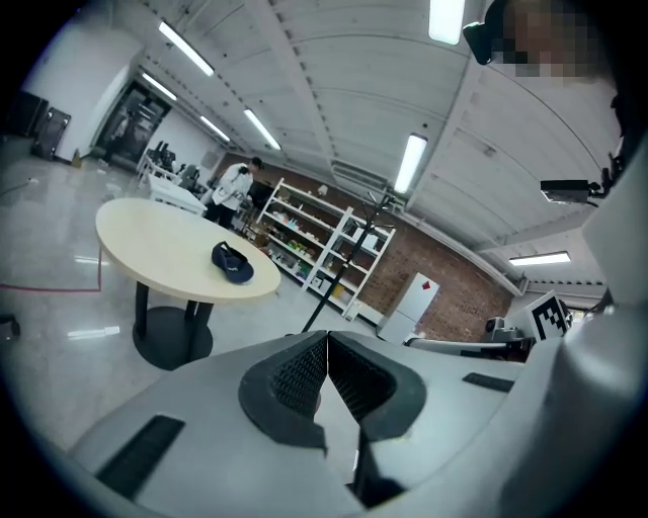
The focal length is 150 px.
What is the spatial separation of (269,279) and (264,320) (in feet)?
3.528

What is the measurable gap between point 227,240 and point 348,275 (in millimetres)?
2980

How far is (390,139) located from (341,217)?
6.548ft

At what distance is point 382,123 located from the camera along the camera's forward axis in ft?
5.354

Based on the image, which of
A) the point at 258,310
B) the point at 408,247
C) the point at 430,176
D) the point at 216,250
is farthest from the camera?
the point at 408,247

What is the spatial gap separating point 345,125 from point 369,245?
216.5 cm

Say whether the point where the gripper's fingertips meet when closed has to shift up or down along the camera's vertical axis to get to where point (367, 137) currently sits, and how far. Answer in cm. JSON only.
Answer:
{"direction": "up", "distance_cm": 197.5}

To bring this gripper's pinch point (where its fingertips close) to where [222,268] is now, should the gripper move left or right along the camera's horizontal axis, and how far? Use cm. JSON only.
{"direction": "left", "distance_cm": 42.4}

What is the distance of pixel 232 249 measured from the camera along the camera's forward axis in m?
0.677

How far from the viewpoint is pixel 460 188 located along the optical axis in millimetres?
1814

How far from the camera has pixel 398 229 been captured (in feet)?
11.225

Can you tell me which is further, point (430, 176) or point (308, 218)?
point (308, 218)

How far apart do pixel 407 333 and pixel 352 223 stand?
266.7cm

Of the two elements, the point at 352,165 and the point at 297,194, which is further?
the point at 297,194

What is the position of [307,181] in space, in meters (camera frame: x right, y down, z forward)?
(-0.578, -2.191, 4.155)

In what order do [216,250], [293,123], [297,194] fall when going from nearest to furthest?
[216,250], [293,123], [297,194]

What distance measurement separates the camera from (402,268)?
3.320 m

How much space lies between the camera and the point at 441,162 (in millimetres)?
1633

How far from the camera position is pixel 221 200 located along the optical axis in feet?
6.266

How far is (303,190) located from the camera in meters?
4.146

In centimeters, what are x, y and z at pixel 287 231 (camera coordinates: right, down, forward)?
(-108.0, -70.2, 401.6)

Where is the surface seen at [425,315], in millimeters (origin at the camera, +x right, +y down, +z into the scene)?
(2269, 1341, 3071)

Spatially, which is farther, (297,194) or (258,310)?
(297,194)

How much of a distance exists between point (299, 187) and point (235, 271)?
13.771 feet

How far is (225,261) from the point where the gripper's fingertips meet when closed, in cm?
53.0

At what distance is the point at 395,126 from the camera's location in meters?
1.565

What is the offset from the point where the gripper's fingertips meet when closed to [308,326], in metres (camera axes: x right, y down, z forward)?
(-0.193, 0.623, 1.309)
